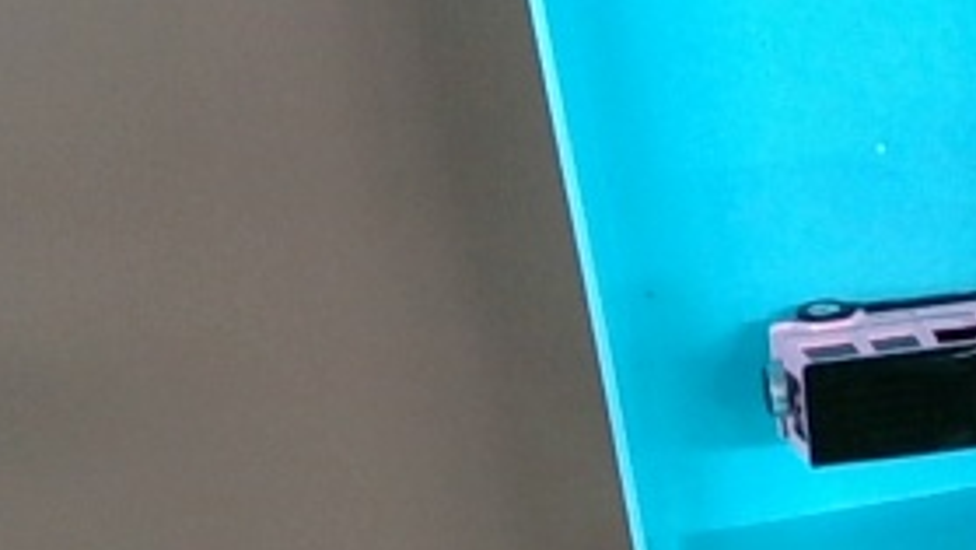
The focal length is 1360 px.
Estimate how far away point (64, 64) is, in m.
0.539
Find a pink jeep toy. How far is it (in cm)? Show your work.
Pixel: (886, 380)
Edges: (922, 299), (938, 449)
Apparent size = sqrt((938 - 922)^2 + (449 - 299)^2) = 151 px
True size ≈ 5.8 cm
Depth = focal length * true size / apparent size = 1360 * 5.8 / 151 = 52.2 cm
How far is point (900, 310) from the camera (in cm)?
53.1
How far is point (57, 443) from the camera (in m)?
0.570
